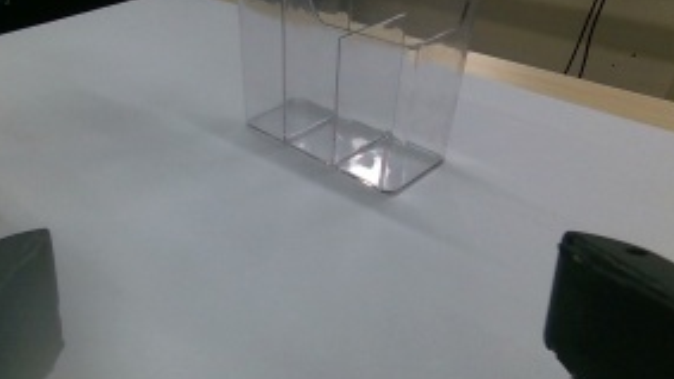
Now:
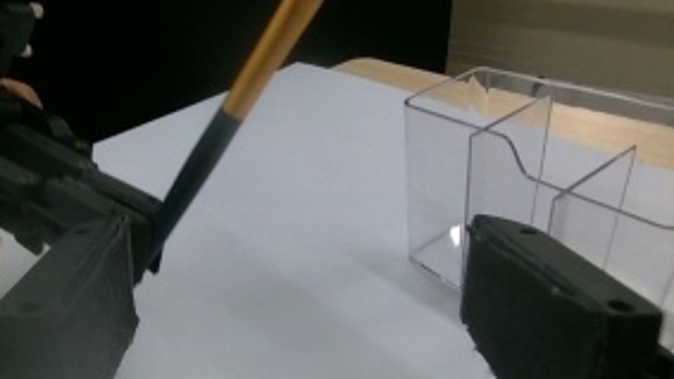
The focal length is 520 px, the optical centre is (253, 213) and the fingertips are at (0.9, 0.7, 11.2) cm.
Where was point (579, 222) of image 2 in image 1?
[357, 53]
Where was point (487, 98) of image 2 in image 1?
out of view
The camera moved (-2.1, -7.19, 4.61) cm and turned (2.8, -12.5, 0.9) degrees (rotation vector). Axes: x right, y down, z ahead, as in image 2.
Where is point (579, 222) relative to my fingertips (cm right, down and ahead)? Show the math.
Match in image 1: (357, 53)
Lens distortion: small
Without the rotation = (357, 53) rotated by (-2.8, 12.5, -0.9) degrees = (477, 68)
Disparity in y = 68 - 222 = -154 px
Pixels from centre = 68 - 213 = -145 px
Depth = (focal length * move down - pixels from centre * move ahead) / disparity = (520 * (-7.19) - (-145) * 4.61) / (-154) = (-3738.8 - (-668.45)) / (-154) = -3070.35 / (-154) = 19.9 cm
Right of the camera = (x - centre x) * depth / focal length = (579 - 253) * 19.9 / 520 = 12.5 cm
Down from the camera = (y - centre y) * depth / focal length = (222 - 213) * 19.9 / 520 = 0.3 cm
From the fingertips = (right, down, depth) - fingertips = (12.5, 0.3, 19.9) - (0.9, 0.7, 11.2) = (11.6, -0.4, 8.7) cm
If I closed now, would that point be between the fingertips? no
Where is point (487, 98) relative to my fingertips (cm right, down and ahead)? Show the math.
Match in image 1: out of view, so can't triangulate
Depth by eye: about 27.3 cm
Right of the camera = (x - centre x) * depth / focal length = (487 - 253) * 27.3 / 520 = 12.3 cm
Down from the camera = (y - centre y) * depth / focal length = (98 - 213) * 27.3 / 520 = -6.0 cm
From the fingertips = (right, down, depth) - fingertips = (12.3, -6.0, 27.3) - (0.9, 0.7, 11.2) = (11.4, -6.7, 16.1) cm
If I closed now, would that point be between the fingertips? no
